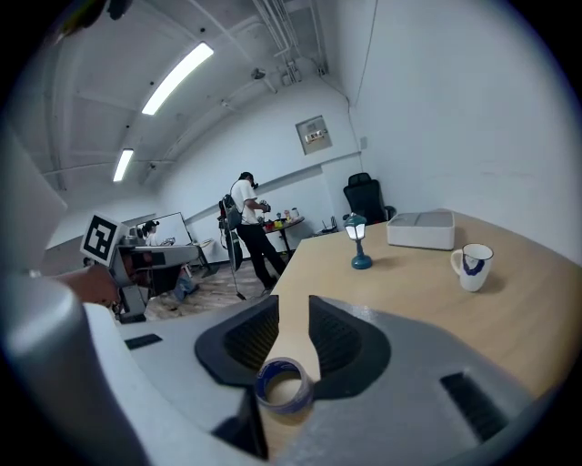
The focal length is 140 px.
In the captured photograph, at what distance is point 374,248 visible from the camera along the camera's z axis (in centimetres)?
52.6

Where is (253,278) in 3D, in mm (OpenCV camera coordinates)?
(-653, 847, 2222)

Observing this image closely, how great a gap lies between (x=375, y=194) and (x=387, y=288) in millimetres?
1766

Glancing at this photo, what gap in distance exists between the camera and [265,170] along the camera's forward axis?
7.509 feet

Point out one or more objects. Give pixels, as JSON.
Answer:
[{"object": "tape", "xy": [284, 387]}]

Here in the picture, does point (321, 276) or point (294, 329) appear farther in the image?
point (321, 276)

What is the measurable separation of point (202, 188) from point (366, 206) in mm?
3302

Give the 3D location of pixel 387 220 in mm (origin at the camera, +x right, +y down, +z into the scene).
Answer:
(1291, -105, 1616)

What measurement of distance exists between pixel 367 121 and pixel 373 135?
192 mm

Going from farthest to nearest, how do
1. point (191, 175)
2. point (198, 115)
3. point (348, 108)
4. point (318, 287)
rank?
1. point (191, 175)
2. point (198, 115)
3. point (348, 108)
4. point (318, 287)

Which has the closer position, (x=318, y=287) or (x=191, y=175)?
(x=318, y=287)

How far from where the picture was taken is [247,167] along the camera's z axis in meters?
2.346

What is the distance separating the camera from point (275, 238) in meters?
2.658

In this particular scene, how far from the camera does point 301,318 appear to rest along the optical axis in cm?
31.7

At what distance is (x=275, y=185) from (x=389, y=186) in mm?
1792

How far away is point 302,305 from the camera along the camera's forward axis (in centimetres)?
36.3

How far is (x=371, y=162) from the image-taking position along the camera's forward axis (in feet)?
5.586

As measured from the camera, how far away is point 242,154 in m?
2.296
